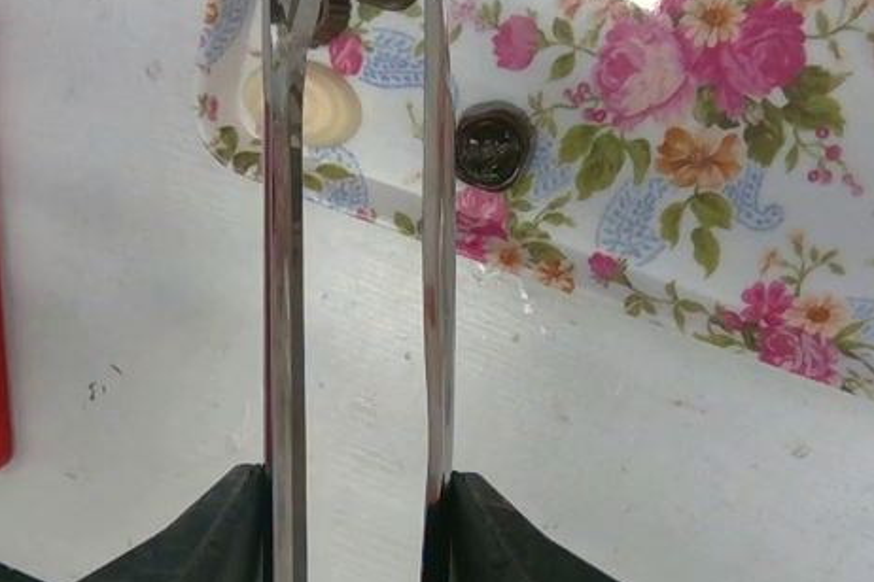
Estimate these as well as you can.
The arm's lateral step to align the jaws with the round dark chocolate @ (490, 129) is 1.6 inches right.
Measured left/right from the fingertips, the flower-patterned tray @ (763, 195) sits 4.9 inches right.
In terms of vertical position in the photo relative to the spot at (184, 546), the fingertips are further up.
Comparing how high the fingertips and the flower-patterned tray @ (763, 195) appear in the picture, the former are lower.
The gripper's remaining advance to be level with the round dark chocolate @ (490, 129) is 5.4 inches.
